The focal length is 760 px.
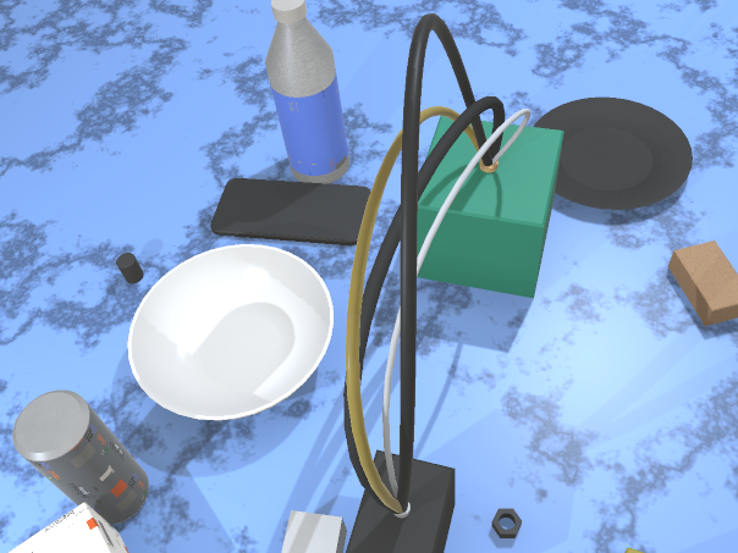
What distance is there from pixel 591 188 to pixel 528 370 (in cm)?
22.0

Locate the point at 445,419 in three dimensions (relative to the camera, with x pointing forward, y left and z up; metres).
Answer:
(0.631, -0.064, -0.119)

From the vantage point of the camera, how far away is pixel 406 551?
49.9 centimetres

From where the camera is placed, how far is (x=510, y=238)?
0.636m

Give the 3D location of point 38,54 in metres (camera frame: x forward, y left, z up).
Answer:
(0.997, 0.437, 0.294)

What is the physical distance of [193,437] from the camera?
642mm

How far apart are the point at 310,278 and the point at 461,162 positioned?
0.555 feet

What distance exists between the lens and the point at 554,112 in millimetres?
818

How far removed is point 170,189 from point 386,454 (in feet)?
1.519

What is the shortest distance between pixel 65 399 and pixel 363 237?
25.9cm

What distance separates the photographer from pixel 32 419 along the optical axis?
1.681ft

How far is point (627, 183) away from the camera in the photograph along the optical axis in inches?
30.02

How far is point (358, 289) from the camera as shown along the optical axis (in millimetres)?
392

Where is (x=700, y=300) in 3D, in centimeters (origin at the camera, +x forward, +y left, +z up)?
(65.7, -28.7, -2.1)

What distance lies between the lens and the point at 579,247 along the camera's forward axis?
725 mm

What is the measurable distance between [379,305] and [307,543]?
0.236 metres

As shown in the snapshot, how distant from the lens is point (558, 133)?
0.673m
